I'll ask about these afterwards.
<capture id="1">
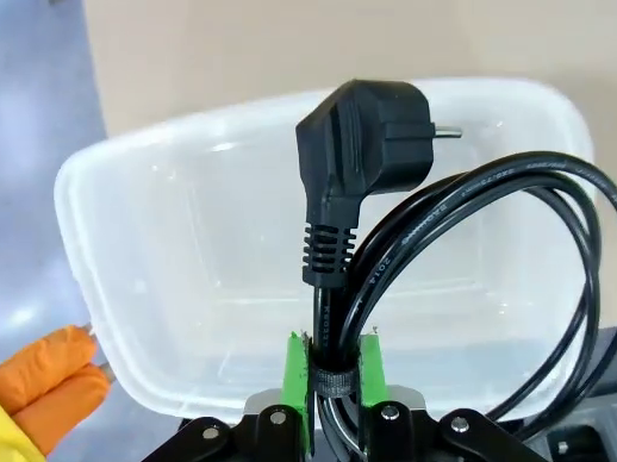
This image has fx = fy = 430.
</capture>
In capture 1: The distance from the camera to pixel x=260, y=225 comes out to 0.352m.
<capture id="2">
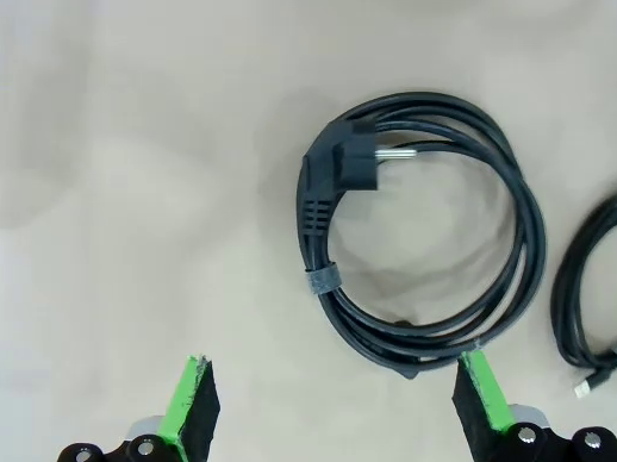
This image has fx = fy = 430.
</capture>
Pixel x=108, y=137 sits 0.232m from the camera.
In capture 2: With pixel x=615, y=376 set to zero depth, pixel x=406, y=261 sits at -0.044m.
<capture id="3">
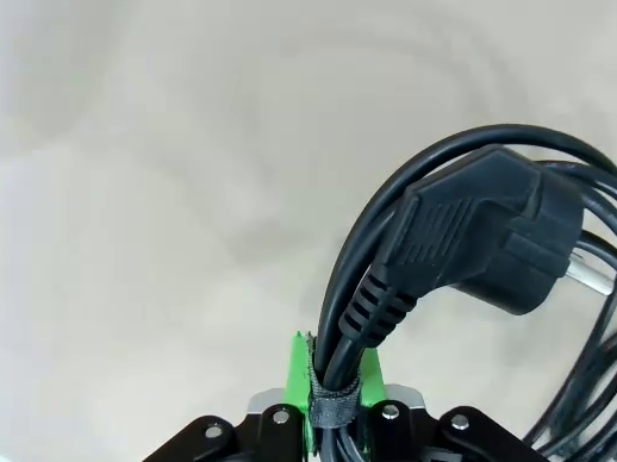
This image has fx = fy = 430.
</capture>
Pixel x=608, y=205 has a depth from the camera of 0.114m.
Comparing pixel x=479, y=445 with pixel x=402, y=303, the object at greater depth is pixel x=402, y=303.
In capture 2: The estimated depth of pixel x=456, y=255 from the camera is 0.264m.
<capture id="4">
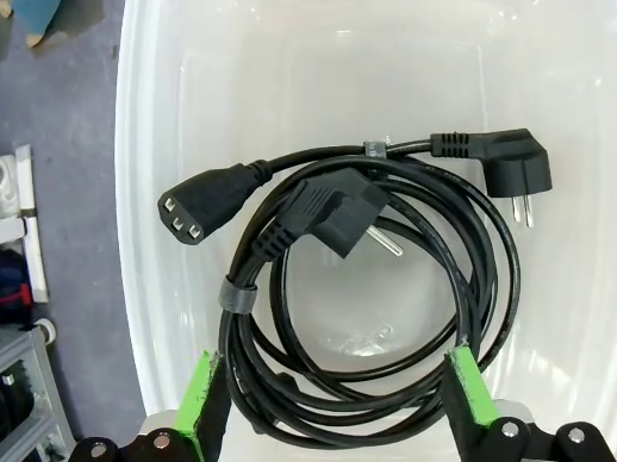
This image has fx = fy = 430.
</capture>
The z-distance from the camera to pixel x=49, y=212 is 1.180m.
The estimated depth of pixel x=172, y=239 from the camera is 0.165m.
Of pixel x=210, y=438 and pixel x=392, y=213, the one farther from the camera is pixel x=392, y=213.
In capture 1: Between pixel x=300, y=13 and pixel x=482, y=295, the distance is 0.267m.
